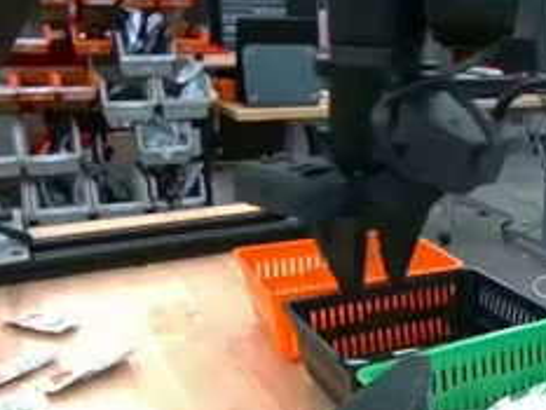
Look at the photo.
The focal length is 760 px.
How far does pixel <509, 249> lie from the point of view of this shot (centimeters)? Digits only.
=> 320.6
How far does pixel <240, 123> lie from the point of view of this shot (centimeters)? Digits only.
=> 235.7
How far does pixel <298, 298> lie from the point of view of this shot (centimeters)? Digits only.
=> 51.3
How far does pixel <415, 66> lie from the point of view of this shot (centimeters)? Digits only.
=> 41.9
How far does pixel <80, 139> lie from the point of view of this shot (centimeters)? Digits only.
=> 241.7
